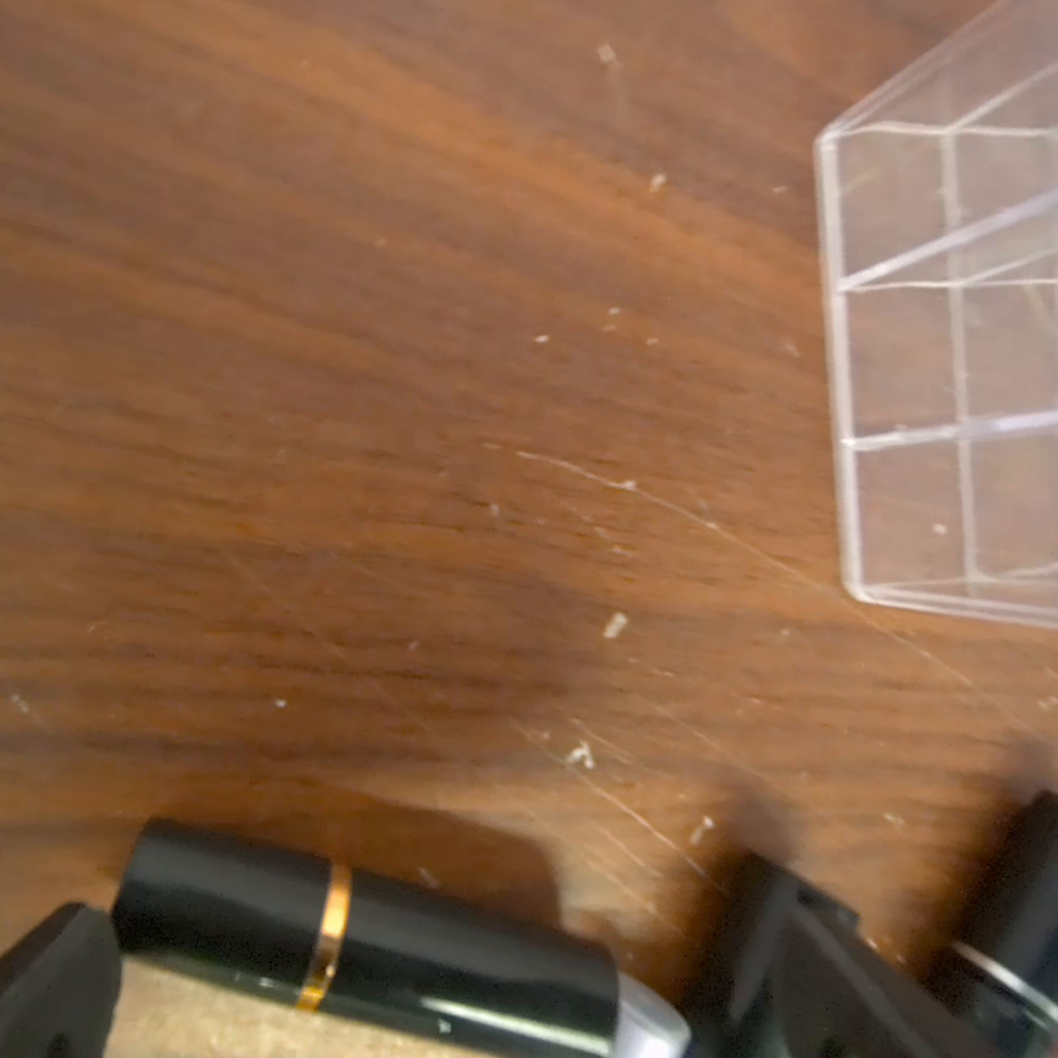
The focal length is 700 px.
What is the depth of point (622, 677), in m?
0.134
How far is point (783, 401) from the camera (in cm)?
14.1
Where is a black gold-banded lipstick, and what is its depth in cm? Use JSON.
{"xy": [259, 919], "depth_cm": 10.3}
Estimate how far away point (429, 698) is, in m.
0.125
